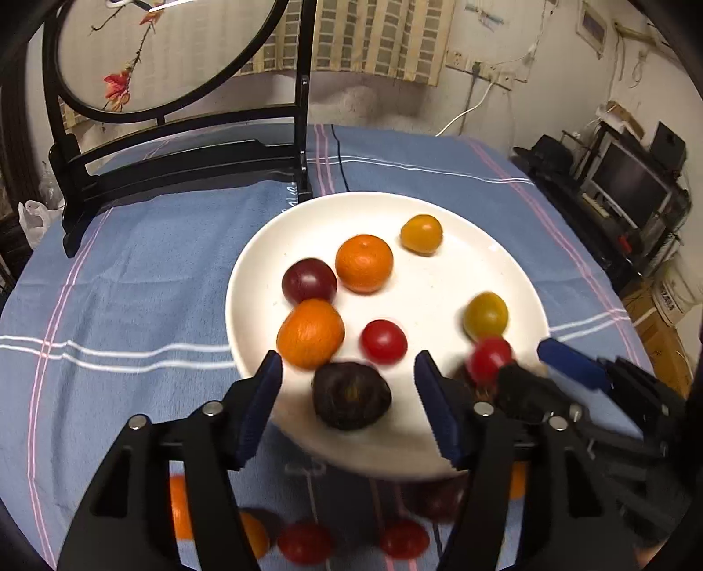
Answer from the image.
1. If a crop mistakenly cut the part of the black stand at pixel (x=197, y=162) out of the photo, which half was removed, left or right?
left
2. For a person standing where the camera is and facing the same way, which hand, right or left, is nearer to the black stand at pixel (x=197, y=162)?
left
